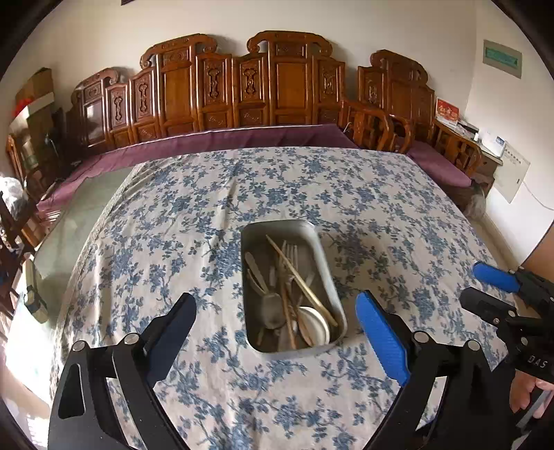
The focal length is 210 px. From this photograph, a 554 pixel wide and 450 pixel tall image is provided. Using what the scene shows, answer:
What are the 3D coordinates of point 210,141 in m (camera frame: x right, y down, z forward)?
(-0.344, -0.492, 0.997)

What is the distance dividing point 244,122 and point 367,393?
135.4 centimetres

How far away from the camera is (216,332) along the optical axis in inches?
10.73

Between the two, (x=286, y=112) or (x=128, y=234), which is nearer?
(x=128, y=234)

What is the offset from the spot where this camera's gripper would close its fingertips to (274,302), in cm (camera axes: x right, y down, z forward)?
(-0.3, 5.9, 16.0)

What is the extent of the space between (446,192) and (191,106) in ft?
5.195

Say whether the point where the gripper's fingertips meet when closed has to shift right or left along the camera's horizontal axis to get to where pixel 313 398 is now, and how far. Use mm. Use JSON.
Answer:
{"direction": "right", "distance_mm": 48}

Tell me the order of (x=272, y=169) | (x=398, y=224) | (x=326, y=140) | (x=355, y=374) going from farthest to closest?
(x=326, y=140)
(x=272, y=169)
(x=398, y=224)
(x=355, y=374)

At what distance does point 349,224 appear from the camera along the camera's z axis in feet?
1.412

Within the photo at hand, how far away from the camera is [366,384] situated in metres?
0.219

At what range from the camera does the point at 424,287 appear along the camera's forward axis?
0.320 metres

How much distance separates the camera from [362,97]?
1.107m

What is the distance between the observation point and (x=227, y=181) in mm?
529

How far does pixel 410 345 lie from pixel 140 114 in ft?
5.188

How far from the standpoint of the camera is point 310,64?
0.975 m

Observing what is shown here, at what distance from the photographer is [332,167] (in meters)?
0.598

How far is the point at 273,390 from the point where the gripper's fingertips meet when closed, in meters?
0.185

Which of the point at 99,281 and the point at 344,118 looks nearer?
the point at 99,281

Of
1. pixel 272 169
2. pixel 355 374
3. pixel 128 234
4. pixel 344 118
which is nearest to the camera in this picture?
pixel 355 374

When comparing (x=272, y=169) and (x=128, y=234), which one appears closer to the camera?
(x=128, y=234)

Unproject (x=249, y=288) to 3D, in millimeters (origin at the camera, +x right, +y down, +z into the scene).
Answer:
(-41, 78, 307)

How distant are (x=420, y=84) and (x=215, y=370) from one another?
190.5 cm

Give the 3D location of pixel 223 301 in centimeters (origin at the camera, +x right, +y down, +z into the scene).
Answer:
(-8.1, 10.1, 30.7)

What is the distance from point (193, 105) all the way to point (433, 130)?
67.95 inches

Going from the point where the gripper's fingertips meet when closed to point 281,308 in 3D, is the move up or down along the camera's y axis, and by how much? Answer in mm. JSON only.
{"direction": "down", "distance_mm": 67}

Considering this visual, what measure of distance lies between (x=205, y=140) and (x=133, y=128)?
606 mm

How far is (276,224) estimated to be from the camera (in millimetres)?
357
